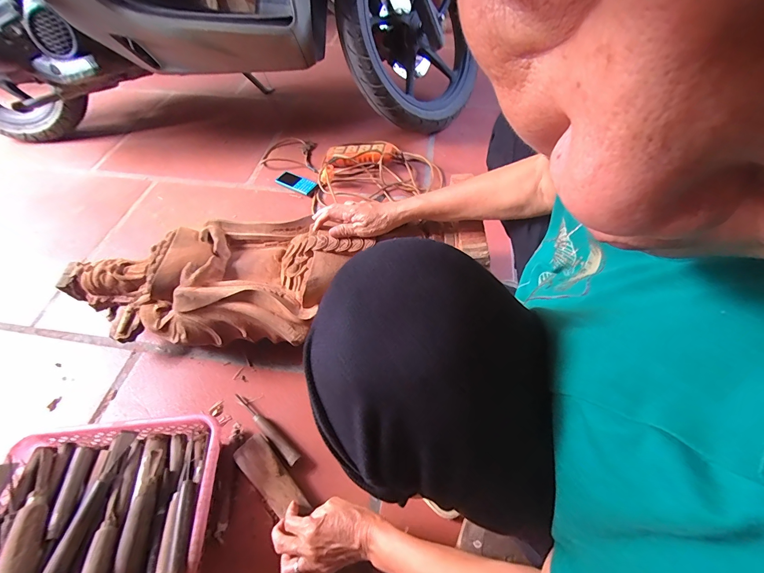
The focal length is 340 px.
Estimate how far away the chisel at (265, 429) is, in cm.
58.4
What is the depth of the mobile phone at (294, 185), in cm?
99.2
